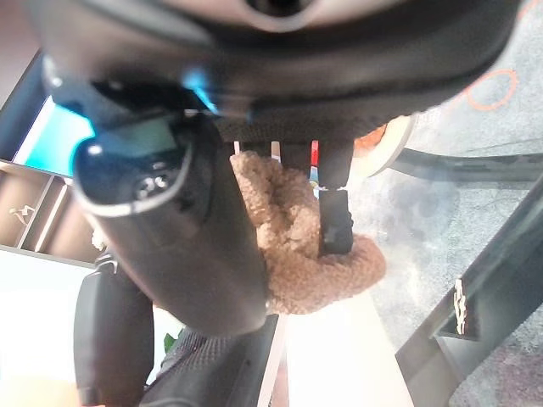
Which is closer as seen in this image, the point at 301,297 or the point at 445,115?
the point at 301,297

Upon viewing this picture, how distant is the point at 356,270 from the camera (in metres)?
0.105

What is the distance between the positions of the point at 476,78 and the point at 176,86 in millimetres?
59

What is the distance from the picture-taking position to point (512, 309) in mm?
237

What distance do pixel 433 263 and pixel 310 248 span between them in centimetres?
31.9

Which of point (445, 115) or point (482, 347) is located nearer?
point (482, 347)

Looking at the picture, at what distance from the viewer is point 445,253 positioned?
12.88 inches

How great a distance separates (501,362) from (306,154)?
0.296 m

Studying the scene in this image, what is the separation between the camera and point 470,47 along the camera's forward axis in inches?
1.73

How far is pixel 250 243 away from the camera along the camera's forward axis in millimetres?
78

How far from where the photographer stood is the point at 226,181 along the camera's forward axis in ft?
0.207

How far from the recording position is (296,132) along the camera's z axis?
0.243 feet

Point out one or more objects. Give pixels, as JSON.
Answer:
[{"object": "cloth", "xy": [317, 276]}]

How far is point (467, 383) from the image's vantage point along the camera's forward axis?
0.860 feet

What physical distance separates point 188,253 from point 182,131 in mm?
28

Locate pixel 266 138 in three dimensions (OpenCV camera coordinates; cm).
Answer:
(-0.1, -2.3, 7.9)

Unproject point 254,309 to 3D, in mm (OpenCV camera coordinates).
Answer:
(-5, 35, 91)

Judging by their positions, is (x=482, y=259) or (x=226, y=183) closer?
(x=226, y=183)
